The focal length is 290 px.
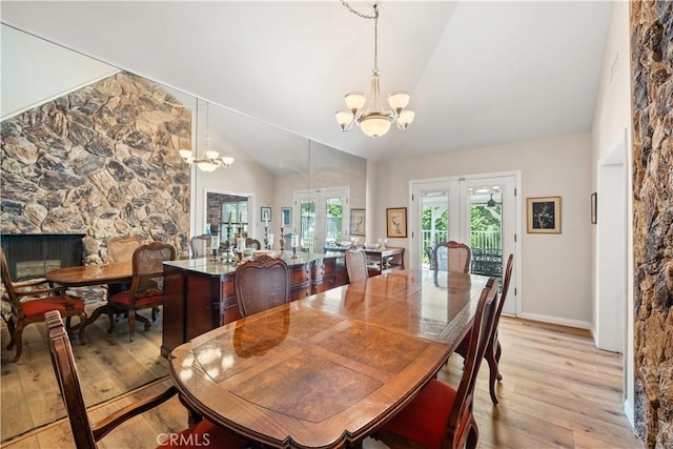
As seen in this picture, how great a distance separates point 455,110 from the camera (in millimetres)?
4129

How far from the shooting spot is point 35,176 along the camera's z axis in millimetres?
3314

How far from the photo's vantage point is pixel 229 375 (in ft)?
3.33

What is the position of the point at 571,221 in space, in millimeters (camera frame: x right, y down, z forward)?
(3221, -43, 3980)

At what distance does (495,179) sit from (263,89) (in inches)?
143

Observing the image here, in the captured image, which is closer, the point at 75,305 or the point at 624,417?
the point at 624,417

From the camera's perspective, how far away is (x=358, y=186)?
17.9 feet

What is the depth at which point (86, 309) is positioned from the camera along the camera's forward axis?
3342 millimetres

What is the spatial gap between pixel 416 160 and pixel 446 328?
425cm

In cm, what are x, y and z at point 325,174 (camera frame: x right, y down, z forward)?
(-18, -84, 486)

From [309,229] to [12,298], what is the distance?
3.22 meters

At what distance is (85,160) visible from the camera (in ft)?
10.9

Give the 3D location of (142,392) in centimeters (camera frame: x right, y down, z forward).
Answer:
(-150, 130, 225)

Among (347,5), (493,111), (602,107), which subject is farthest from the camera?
(493,111)

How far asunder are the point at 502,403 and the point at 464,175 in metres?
3.49

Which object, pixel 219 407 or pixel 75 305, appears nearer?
pixel 219 407

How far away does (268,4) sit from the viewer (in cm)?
250

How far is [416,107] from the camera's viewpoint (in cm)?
423

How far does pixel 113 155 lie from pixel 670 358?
4.76 meters

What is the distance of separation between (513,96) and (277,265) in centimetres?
372

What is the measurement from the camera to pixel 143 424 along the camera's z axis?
1893mm

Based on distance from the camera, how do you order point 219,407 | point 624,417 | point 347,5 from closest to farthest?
point 219,407 < point 624,417 < point 347,5

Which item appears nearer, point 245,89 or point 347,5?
point 347,5
